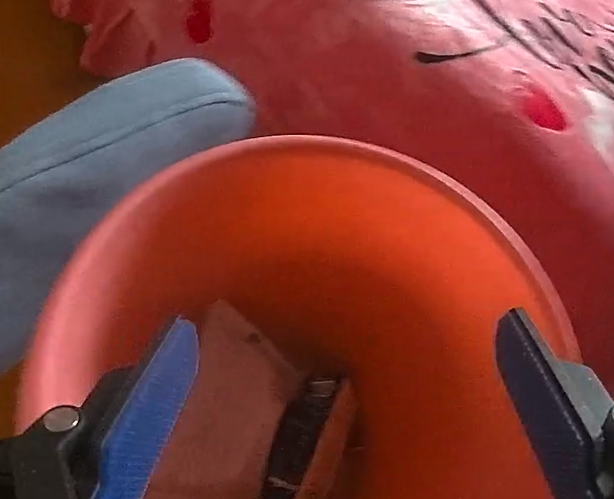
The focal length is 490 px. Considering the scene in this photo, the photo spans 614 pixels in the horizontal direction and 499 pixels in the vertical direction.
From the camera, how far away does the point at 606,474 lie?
64mm

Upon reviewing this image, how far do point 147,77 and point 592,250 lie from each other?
0.280m

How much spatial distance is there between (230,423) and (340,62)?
25.4 centimetres

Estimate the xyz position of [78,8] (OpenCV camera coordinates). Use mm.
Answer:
(-343, -339, 593)

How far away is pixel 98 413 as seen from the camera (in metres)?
0.082

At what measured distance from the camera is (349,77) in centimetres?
32.2

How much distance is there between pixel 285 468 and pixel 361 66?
27.7 centimetres

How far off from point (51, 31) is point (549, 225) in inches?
38.74

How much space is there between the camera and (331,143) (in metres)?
0.204

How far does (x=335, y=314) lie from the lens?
0.303 metres

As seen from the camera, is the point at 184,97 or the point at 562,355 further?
the point at 184,97

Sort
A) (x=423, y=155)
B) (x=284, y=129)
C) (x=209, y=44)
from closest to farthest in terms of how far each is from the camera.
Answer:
(x=423, y=155) → (x=284, y=129) → (x=209, y=44)

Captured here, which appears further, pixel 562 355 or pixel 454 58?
pixel 454 58

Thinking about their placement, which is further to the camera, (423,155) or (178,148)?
(423,155)

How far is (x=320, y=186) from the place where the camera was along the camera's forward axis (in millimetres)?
220

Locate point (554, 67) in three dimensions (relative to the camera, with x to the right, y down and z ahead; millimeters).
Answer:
(206, -149, 347)

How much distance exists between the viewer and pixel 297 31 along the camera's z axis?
0.339m

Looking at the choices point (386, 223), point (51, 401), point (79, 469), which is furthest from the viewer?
point (386, 223)

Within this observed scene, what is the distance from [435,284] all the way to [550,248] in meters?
0.087

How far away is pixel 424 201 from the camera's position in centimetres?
22.0

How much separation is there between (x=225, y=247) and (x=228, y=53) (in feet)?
0.696

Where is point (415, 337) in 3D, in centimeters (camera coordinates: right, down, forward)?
(6.3, 5.3, 28.0)

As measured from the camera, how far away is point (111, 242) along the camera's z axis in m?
0.158
